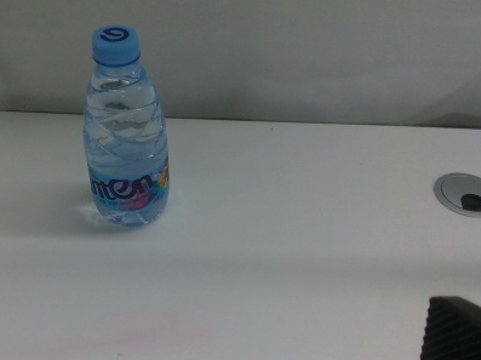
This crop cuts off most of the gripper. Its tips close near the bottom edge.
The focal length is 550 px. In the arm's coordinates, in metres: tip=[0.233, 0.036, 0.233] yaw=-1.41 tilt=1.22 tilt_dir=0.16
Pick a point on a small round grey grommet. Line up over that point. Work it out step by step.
Small round grey grommet: at (465, 193)
Going straight down, the gripper lands: below the picture
Error right in the picture ≈ 0.248 m
Error up in the picture ≈ 0.306 m
Picture right, in the arm's axes = (cos(yaw), sin(yaw)) = (cos(-1.41), sin(-1.41)) = (0.160, -0.987)
Picture up, in the arm's axes = (-sin(yaw), cos(yaw)) = (0.987, 0.160)
Move = error right × picture right + error up × picture up = 0.248 × (0.160, -0.987) + 0.306 × (0.987, 0.160) = (0.342, -0.196) m
Goal = tip + move = (0.233, 0.036) + (0.342, -0.196) = (0.575, -0.160) m
Distance to move = √(0.342² + (-0.196)²) = 0.394 m
Lined up before the move (within 0.02 m)? 0.394 ≥ 0.02, so no
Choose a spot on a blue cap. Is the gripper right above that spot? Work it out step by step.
Blue cap: at (115, 38)
Going straight down, the gripper lands: below the picture
Error right in the picture ≈ -0.048 m
Error up in the picture ≈ 0.275 m
Picture right, in the arm's axes = (cos(yaw), sin(yaw)) = (cos(-1.41), sin(-1.41)) = (0.160, -0.987)
Picture up, in the arm's axes = (-sin(yaw), cos(yaw)) = (0.987, 0.160)
Move = error right × picture right + error up × picture up = -0.048 × (0.160, -0.987) + 0.275 × (0.987, 0.160) = (0.264, 0.091) m
Goal = tip + move = (0.233, 0.036) + (0.264, 0.091) = (0.497, 0.127) m
Distance to move = √(0.264² + 0.091²) = 0.279 m
Lined up (within 0.02 m)? 0.279 ≥ 0.02, so no
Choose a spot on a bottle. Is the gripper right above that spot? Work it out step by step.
Bottle: at (124, 132)
Going straight down, the gripper lands: below the picture
Error right in the picture ≈ -0.045 m
Error up in the picture ≈ 0.267 m
Picture right, in the arm's axes = (cos(yaw), sin(yaw)) = (cos(-1.41), sin(-1.41)) = (0.160, -0.987)
Picture up, in the arm's axes = (-sin(yaw), cos(yaw)) = (0.987, 0.160)
Move = error right × picture right + error up × picture up = -0.045 × (0.160, -0.987) + 0.267 × (0.987, 0.160) = (0.256, 0.087) m
Goal = tip + move = (0.233, 0.036) + (0.256, 0.087) = (0.489, 0.123) m
Distance to move = √(0.256² + 0.087²) = 0.270 m
Lined up (within 0.02 m)? 0.270 ≥ 0.02, so no
